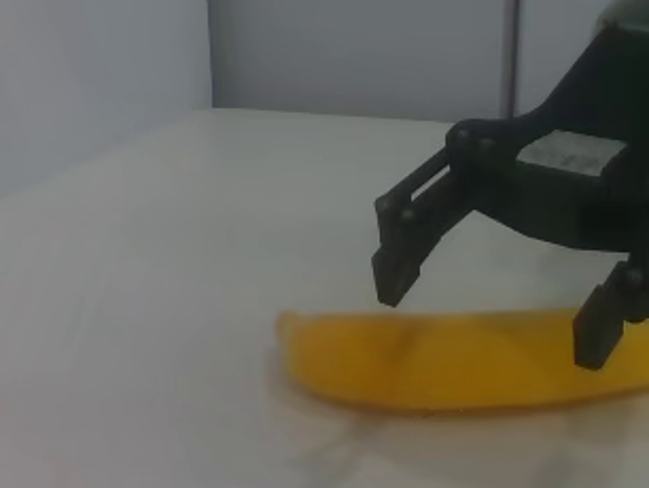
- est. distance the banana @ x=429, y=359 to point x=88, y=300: 20 centimeters
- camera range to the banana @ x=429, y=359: 50 centimeters
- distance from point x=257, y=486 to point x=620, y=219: 15 centimeters
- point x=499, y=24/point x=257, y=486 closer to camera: Point x=257, y=486
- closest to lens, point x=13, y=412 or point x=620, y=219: Point x=620, y=219
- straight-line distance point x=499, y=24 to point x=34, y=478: 59 centimeters
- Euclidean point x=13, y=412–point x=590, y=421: 22 centimeters
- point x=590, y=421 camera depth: 49 centimeters
